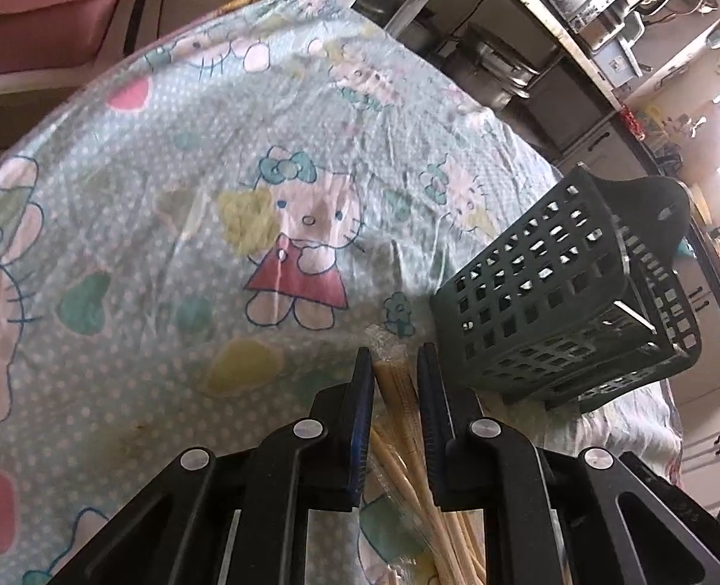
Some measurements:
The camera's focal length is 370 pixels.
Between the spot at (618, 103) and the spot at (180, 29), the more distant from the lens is the spot at (618, 103).
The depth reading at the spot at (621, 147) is 44 in.
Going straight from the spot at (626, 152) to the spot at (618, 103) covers 8 in.
